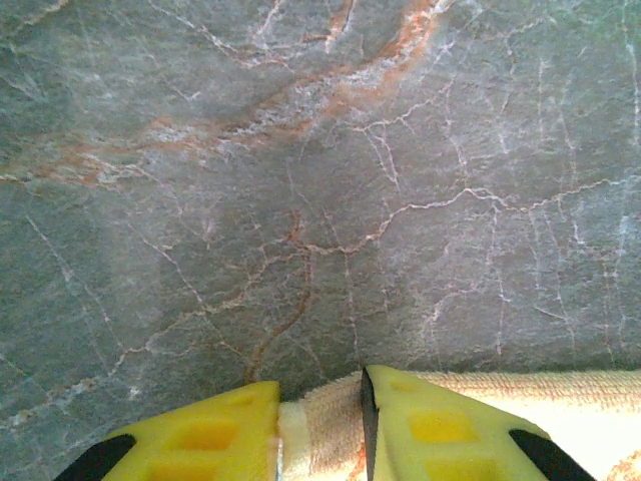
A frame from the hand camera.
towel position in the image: (521,382)
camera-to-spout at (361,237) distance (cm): Spout not visible.
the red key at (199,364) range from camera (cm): No red key in view.
